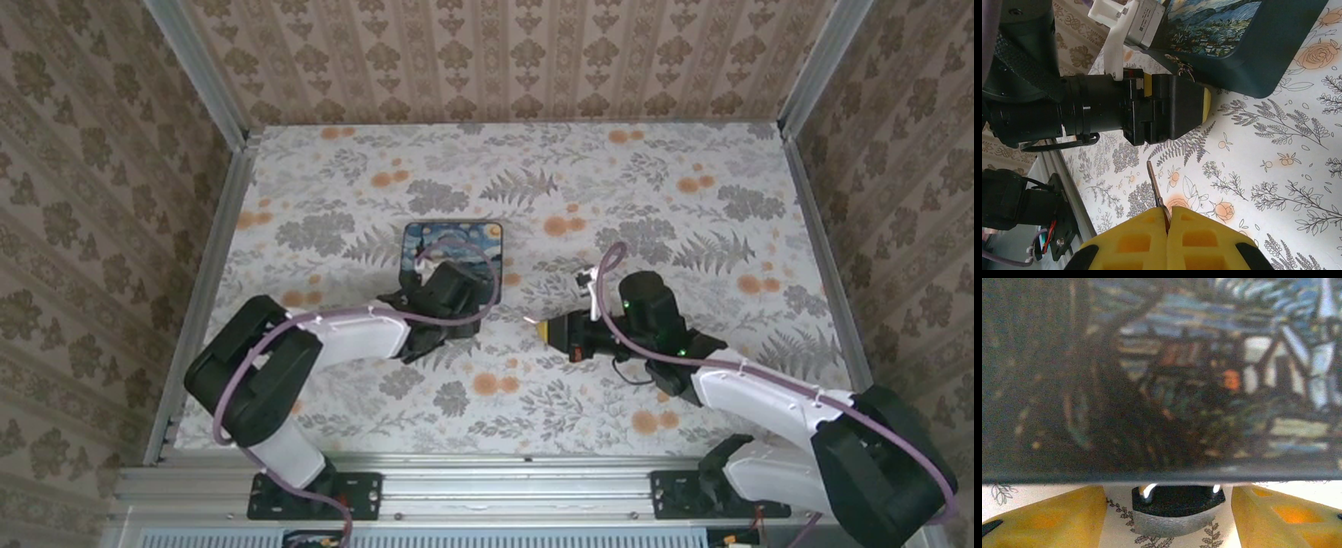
Prompt: Checking: how far is the point at (1299, 159) from my camera right now? Measure in inches.
Response: It's about 6.8 in away.

Prompt: depth of the point at (1136, 87)
Measure in inches.
Response: It's about 7.3 in away.

Prompt: depth of the point at (1325, 102)
Measure in inches.
Response: That's 6.9 in.

